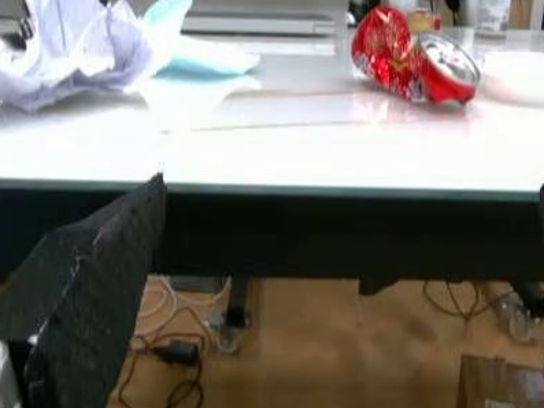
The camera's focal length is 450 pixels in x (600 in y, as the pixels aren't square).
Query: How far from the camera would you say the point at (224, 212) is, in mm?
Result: Depth: 226 mm.
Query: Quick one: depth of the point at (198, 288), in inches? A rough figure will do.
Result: Estimated at 64 in.
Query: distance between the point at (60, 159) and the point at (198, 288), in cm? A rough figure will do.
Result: That's roughly 142 cm.
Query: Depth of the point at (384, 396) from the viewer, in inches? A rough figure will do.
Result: About 50 in from the camera.
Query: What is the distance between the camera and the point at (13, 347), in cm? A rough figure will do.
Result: Its depth is about 7 cm.
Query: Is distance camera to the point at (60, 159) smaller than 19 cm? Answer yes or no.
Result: No
